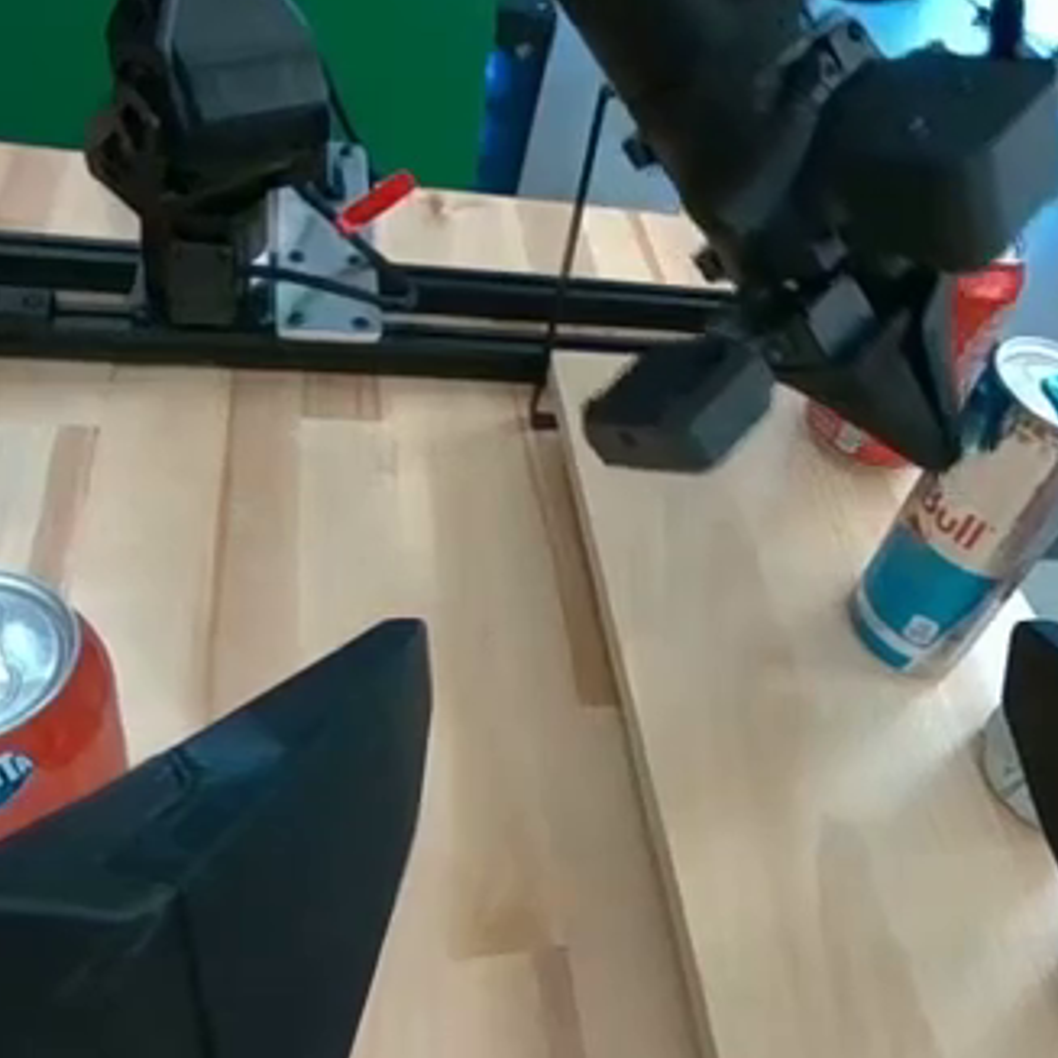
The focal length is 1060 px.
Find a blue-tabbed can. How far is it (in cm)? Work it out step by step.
Pixel: (988, 509)
Edges: (934, 473), (1043, 549)
Span in the image = √((1043 - 934)² + (549 - 473)²) = 133 px
Actual span ≈ 4.8 cm
Distance from the camera = focal length × actual span / span in the image = 1060 × 4.8 / 133 = 38.3 cm
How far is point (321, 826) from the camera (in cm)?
7.7
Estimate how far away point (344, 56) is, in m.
1.365
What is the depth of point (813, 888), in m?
0.350
